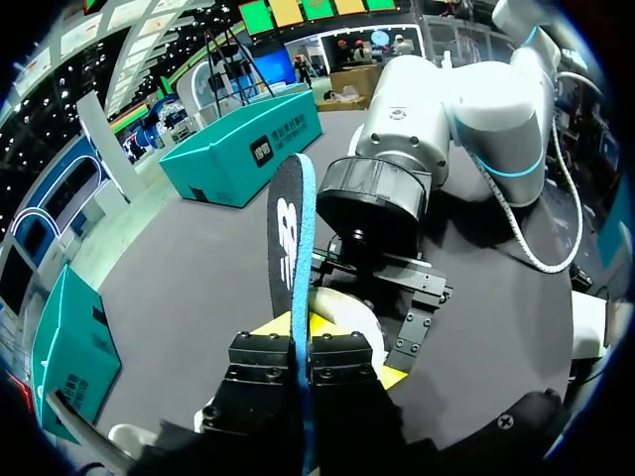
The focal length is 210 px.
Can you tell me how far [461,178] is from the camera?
31.1 cm

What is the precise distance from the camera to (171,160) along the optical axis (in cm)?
39.8

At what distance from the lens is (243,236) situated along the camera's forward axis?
0.34 meters

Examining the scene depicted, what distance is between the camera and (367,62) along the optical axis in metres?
2.84

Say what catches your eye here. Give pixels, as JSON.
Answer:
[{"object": "shoe", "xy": [347, 315]}, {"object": "black insole", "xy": [288, 228]}]

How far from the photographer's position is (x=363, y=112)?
0.68 metres

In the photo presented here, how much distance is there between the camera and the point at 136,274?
0.36 m

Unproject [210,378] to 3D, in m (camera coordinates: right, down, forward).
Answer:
(-0.117, 0.168, 0.187)

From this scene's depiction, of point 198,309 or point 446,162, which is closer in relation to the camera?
point 446,162

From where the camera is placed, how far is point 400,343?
0.413 feet

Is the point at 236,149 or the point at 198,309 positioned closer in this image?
the point at 198,309

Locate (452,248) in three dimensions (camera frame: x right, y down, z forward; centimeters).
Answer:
(18.7, 1.5, 22.8)

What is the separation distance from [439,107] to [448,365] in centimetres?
25.4

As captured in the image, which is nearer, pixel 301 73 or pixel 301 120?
pixel 301 120

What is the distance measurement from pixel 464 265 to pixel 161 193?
3.98m

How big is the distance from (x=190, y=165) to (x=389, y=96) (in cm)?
38.5

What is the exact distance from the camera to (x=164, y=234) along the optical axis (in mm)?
431

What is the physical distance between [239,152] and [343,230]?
317mm
